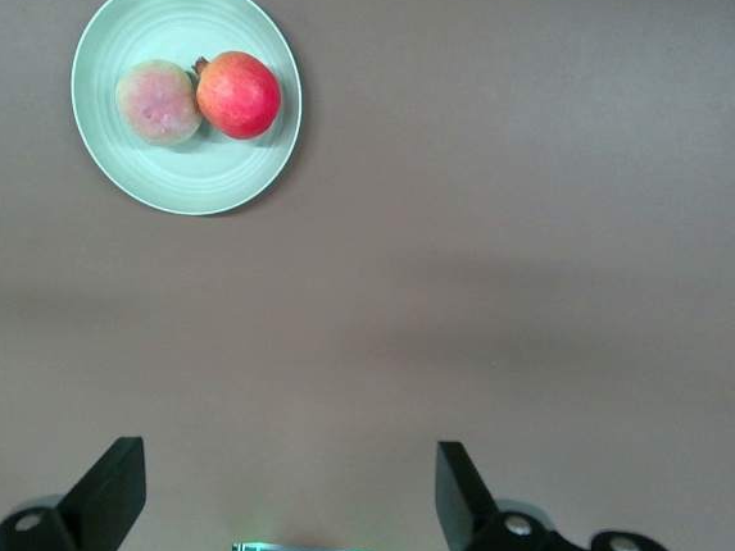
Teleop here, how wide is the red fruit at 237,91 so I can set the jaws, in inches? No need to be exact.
3 in
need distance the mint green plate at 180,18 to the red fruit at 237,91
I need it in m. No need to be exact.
0.12 m
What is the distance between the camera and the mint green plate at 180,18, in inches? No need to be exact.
19 in
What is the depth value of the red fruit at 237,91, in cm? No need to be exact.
44 cm
